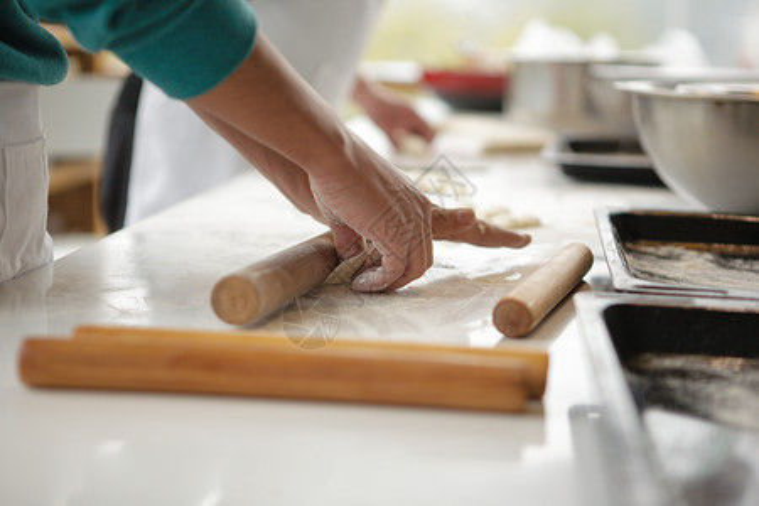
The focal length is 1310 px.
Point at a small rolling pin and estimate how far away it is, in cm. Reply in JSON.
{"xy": [277, 371], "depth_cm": 99.3}
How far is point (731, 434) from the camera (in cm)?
96.9
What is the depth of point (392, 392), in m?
0.991
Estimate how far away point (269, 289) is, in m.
1.146
